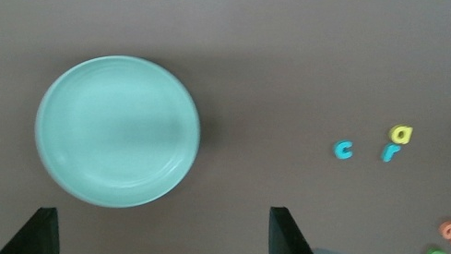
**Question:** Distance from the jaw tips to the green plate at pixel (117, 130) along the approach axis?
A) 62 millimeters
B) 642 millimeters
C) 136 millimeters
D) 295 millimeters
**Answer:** D)

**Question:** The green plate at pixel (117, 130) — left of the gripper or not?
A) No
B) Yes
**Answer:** B)

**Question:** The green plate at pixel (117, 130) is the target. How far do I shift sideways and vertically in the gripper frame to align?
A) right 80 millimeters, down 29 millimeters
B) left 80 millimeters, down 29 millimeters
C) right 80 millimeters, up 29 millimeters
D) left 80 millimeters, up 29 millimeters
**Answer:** B)

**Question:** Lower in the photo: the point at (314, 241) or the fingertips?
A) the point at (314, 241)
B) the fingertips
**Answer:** A)

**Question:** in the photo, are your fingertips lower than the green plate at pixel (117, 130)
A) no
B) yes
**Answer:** B)

